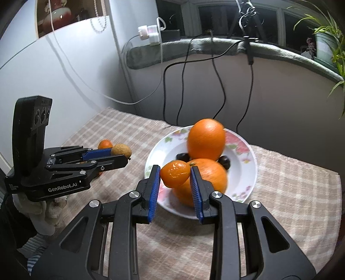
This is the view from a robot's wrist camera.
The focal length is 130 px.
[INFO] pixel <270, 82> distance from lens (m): 0.240
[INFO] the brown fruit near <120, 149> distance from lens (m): 0.173
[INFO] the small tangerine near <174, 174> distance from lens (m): 0.110
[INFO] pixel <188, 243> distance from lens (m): 0.135
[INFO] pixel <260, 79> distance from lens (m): 0.252
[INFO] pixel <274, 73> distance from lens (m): 0.220
